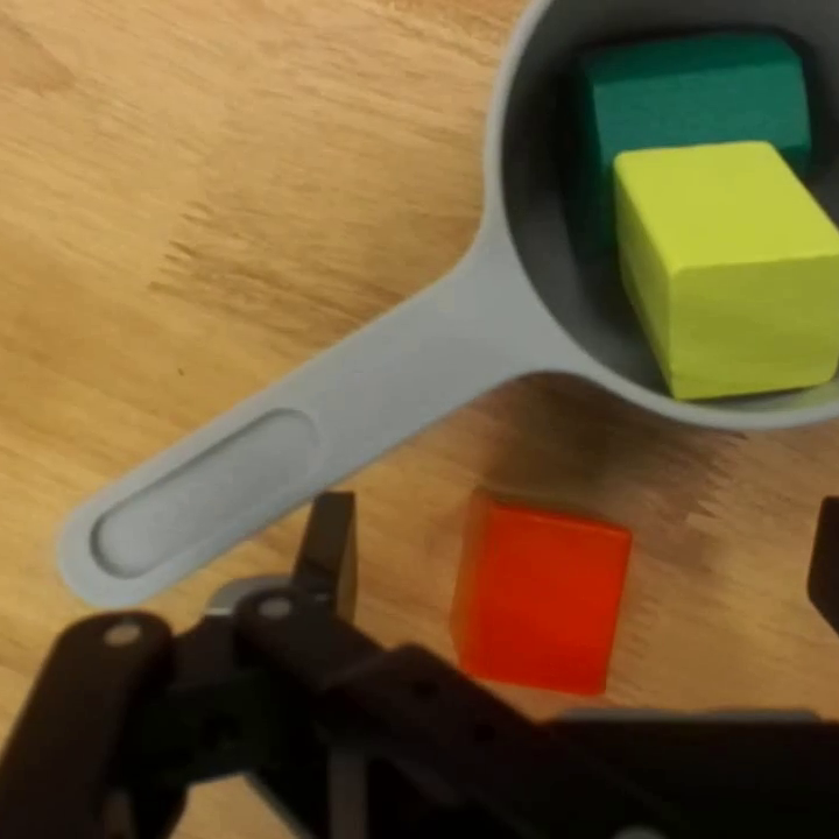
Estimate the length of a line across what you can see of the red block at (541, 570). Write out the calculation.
Real size ~ 3.5 cm
Edge pixels: (520, 687), (554, 505)
Size in the image = sqrt((554 - 520)**2 + (687 - 505)**2) = 185 px
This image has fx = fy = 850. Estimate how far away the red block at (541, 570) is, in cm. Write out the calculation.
Distance from the camera = focal length * real size / size in the image = 850 * 3.5 / 185 = 16.1 cm
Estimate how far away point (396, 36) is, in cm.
18.8
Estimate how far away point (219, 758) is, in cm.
11.5
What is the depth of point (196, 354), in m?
0.189
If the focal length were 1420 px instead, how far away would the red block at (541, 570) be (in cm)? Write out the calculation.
Distance from the camera = focal length * real size / size in the image = 1420 * 3.5 / 185 = 26.9 cm
